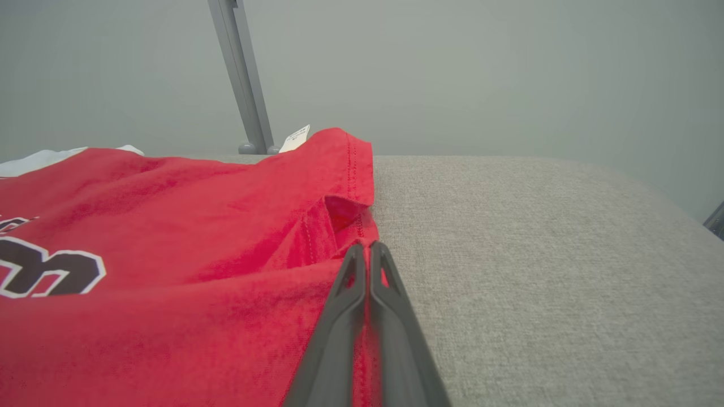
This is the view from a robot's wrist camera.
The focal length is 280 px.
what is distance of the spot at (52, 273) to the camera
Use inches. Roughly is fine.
The estimated depth of the spot at (52, 273) from the camera is 5 in.

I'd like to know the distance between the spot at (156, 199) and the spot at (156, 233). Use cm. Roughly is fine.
Taking depth into account, the spot at (156, 199) and the spot at (156, 233) are 4 cm apart.

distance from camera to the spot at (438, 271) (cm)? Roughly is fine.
The spot at (438, 271) has a depth from the camera of 15 cm.

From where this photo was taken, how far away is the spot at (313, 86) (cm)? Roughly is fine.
The spot at (313, 86) appears at a camera distance of 48 cm.

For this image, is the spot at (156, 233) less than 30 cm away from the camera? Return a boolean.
true

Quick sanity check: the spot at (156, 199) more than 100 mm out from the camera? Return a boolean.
true

